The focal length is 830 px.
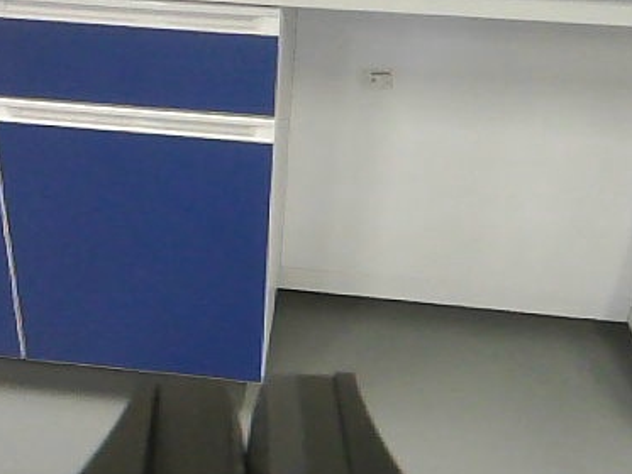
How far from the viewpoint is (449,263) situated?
5.163ft

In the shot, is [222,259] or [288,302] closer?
[222,259]

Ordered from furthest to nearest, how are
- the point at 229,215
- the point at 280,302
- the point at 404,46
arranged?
the point at 280,302 > the point at 404,46 > the point at 229,215

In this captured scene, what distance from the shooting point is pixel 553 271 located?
1.568 m

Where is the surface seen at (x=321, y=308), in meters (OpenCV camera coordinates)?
(0.010, 0.133, 1.571)

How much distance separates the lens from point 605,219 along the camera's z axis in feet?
4.945

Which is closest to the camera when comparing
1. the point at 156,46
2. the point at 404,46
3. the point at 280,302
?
the point at 156,46

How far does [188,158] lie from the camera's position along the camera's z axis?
3.660ft

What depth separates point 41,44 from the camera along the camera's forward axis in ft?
3.427

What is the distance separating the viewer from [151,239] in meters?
1.189

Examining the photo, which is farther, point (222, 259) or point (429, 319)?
point (429, 319)

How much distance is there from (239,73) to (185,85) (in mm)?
73

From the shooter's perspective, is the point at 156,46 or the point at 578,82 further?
the point at 578,82

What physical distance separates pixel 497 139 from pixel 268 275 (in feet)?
1.598

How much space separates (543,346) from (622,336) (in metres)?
0.157

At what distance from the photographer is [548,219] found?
1515 mm

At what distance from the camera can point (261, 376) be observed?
131.7 cm

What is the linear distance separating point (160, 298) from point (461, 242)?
0.588 metres

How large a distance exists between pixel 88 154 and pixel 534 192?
775 mm

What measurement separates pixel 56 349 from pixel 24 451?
0.161 meters

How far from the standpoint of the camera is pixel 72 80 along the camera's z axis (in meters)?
1.068

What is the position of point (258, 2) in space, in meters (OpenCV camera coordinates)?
(-0.068, -0.279, 0.994)

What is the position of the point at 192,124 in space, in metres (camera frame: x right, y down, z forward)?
(-0.161, -0.148, 1.091)
